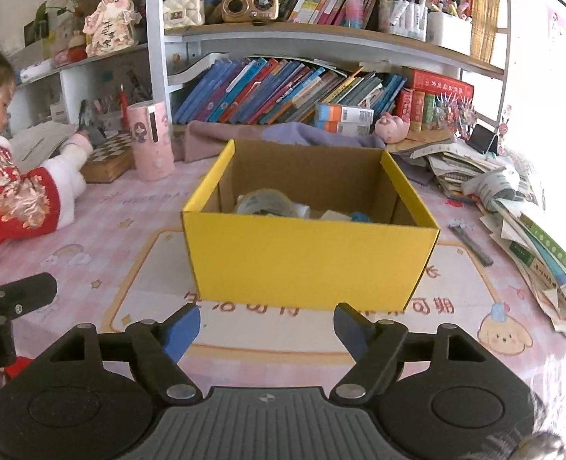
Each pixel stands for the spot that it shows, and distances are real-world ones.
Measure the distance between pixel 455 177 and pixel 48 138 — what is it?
3.579ft

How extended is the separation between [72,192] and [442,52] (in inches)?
34.19

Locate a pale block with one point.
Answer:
(334, 215)

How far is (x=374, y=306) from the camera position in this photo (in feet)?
0.990

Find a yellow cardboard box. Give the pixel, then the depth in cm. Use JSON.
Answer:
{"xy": [309, 260], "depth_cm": 26.5}

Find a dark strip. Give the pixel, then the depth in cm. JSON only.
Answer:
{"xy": [471, 245], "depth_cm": 41.3}

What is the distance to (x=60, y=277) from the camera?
31.6 centimetres

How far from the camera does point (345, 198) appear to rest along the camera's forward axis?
1.500ft

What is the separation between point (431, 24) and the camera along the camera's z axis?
0.493 metres

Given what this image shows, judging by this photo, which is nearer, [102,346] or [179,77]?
[102,346]

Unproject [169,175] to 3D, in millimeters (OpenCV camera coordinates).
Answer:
(-242, -118, 575)

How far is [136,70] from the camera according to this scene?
84.7 centimetres

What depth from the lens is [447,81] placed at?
65.6 cm

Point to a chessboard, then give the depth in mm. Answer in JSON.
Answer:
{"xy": [111, 152], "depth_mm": 580}

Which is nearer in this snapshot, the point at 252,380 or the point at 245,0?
the point at 252,380

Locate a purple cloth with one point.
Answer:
[275, 135]

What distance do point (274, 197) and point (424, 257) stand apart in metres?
0.191

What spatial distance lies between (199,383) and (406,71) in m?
0.875

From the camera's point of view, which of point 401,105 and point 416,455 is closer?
point 416,455

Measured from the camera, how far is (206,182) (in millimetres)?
301

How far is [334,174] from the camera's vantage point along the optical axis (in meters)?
0.435

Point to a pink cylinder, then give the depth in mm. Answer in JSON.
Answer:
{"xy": [152, 141], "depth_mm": 507}

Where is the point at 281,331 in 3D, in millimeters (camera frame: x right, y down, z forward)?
(-1, 104, 283)
